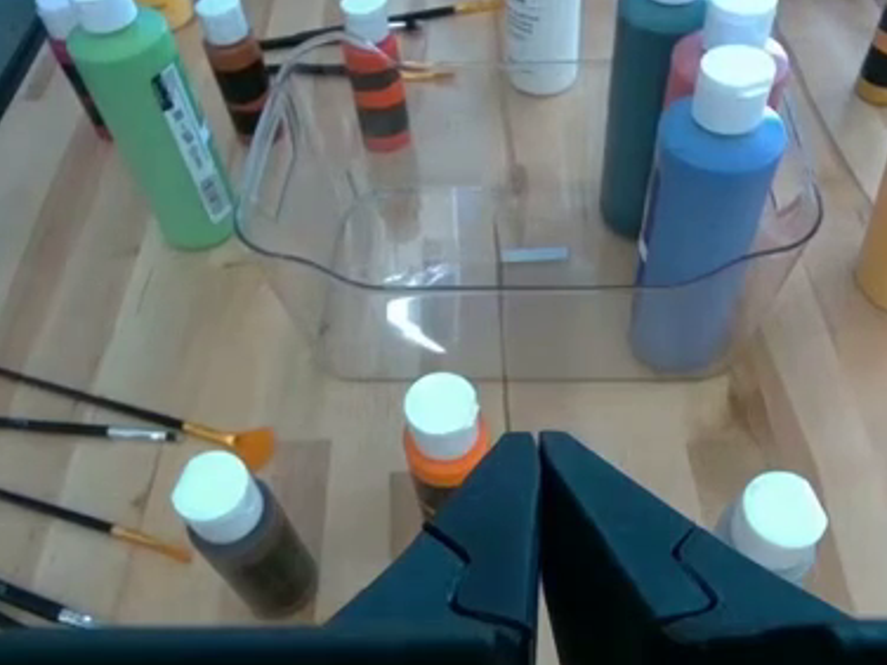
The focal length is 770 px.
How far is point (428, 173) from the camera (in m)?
0.503
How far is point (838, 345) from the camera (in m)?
0.403
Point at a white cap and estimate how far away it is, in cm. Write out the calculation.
Location: (215, 496)
Endpoints: (187, 466), (250, 530)
Size in the image = √((250 - 187)² + (530 - 466)²) = 90 px
Physical size ≈ 3.1 cm
Distance = focal length · physical size / size in the image = 770 · 3.1 / 90 = 26.5 cm
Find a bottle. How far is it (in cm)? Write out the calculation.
Location: (121, 43)
Endpoints: (109, 125), (187, 86)
Size in the image = √((187 - 109)² + (125 - 86)²) = 87 px
Physical size ≈ 4.5 cm
Distance = focal length · physical size / size in the image = 770 · 4.5 / 87 = 39.8 cm
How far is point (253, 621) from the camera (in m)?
0.334
